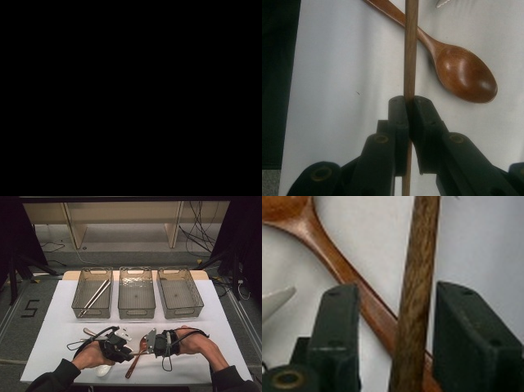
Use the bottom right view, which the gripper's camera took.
depth at the surface at [451, 275] (metres)	0.19
the surface at [389, 211] observed depth (metres)	0.19
the surface at [418, 266] → the surface at [389, 211] length (metres)	0.10
estimated depth of the surface at [418, 266] (metres)	0.09
deeper of the surface at [308, 257] and the surface at [422, 299]	surface at [308, 257]
direct distance the surface at [450, 251]–the surface at [286, 284] (metres)	0.08
camera-to-surface at [450, 251] distance (metres)	0.19
the surface at [286, 284] depth (metres)	0.17
